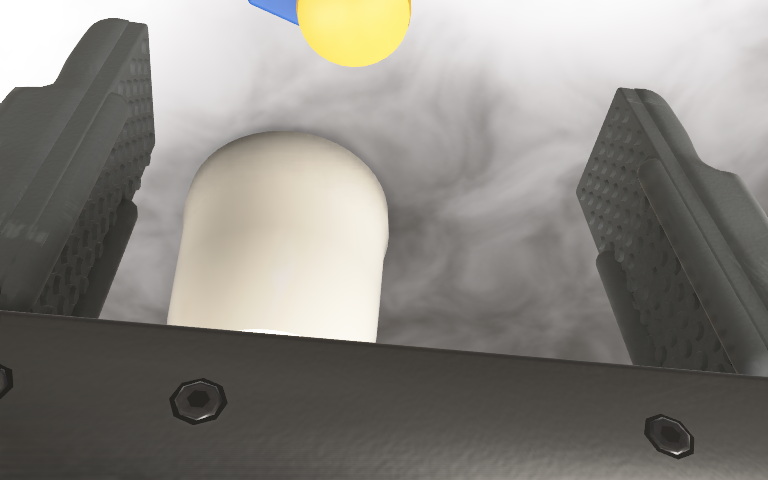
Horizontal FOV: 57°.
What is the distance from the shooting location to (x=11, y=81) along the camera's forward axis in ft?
1.164

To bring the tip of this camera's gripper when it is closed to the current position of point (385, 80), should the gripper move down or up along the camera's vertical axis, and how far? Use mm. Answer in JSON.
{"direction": "up", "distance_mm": 54}

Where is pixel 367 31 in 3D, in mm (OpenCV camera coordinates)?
(-5, -67, 229)

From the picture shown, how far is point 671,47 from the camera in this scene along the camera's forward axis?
0.350 metres

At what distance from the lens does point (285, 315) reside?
295 mm

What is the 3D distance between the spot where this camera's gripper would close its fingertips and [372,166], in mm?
242

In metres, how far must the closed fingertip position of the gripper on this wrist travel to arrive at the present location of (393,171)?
0.244

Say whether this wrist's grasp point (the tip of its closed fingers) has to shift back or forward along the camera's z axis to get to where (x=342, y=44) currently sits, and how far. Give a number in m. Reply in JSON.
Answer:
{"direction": "forward", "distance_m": 0.081}

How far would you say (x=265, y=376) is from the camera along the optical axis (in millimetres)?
64

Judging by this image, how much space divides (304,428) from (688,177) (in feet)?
0.296

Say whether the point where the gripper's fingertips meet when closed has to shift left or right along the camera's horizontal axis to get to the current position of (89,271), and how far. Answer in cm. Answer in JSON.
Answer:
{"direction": "left", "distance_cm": 4.7}

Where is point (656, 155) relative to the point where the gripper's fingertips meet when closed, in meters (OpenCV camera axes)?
(0.050, 0.011, -0.023)

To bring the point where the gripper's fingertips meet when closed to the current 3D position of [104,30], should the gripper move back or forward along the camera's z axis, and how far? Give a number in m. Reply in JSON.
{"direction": "back", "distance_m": 0.021}

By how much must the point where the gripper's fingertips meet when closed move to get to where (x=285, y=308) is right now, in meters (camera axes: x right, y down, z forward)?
(-0.041, 0.055, 0.145)

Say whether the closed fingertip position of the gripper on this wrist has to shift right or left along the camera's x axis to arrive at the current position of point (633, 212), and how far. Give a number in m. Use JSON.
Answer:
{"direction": "right", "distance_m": 0.048}

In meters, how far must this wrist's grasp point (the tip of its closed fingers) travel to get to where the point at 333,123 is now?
0.227

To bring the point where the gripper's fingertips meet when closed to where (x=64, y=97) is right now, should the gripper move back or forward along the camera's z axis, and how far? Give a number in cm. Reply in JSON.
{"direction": "back", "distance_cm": 4.1}

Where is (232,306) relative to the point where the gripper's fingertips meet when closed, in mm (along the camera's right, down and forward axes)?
(-63, 54, 145)

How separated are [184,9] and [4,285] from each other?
0.280 meters

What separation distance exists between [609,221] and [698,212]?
2.9cm
